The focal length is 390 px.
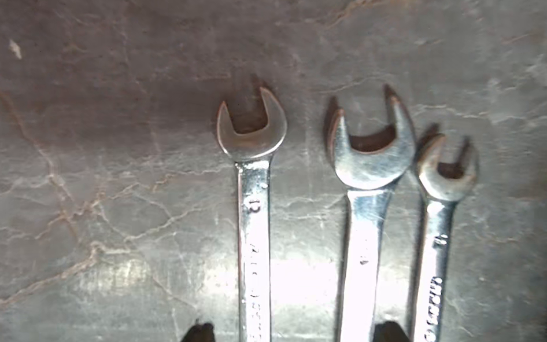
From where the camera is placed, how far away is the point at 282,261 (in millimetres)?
165

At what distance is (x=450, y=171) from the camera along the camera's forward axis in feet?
0.525

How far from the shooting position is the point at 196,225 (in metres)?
0.157

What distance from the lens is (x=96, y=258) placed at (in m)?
0.157

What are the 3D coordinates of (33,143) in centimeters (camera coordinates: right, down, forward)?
(-8.5, -1.0, 14.4)

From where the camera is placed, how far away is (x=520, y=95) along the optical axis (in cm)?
15.4

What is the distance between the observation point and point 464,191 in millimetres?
156

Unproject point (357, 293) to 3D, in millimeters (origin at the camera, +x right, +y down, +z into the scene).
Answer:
(36, 47, 168)

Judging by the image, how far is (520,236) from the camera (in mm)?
172

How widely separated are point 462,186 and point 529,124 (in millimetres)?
40

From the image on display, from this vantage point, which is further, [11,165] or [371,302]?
[371,302]

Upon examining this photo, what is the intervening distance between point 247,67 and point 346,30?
4.0 centimetres

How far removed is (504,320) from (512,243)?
3.5 centimetres

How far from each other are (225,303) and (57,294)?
0.209ft

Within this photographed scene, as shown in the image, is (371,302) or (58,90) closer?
(58,90)

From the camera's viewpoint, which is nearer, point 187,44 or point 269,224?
point 187,44

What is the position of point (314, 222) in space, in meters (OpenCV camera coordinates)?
(0.017, 0.019, 0.161)

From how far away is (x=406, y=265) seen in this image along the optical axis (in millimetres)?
170

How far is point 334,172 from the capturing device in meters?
0.156

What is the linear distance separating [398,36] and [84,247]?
0.141 m

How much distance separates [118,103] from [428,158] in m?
0.119
